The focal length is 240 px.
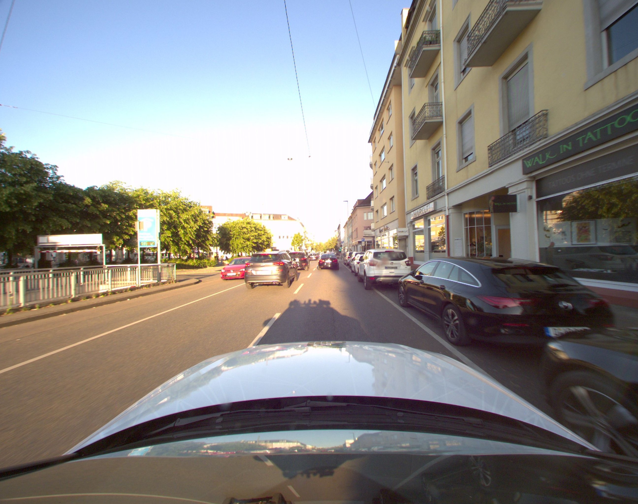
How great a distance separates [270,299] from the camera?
26.1 ft

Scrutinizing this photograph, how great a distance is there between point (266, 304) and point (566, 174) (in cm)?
930

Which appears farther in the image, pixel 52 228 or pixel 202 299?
pixel 52 228

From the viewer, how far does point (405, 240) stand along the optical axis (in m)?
22.0

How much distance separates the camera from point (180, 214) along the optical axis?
24065 millimetres

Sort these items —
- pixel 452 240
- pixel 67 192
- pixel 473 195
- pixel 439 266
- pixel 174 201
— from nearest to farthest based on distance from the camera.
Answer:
pixel 439 266, pixel 473 195, pixel 452 240, pixel 67 192, pixel 174 201

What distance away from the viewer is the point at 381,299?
7.65m

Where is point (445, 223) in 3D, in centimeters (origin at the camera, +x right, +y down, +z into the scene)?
(674, -147, 1319)

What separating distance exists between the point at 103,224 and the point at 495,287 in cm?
2354

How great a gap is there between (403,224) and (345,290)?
1437 cm

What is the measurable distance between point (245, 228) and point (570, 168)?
1333 inches

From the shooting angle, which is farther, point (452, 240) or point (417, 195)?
point (417, 195)

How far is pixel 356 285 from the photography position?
36.8 feet

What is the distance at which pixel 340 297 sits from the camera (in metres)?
8.05

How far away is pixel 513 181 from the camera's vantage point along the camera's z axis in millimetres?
8250

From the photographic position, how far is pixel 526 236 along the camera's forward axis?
7.83 meters

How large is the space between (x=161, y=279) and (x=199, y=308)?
769cm

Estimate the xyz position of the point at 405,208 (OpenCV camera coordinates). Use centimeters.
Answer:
(679, -344, 1971)

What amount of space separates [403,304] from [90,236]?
2086 centimetres

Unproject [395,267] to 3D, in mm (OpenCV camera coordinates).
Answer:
(2722, 644, 9031)

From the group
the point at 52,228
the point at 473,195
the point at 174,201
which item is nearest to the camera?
the point at 473,195

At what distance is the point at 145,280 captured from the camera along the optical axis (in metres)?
11.5

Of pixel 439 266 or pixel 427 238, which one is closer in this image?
pixel 439 266
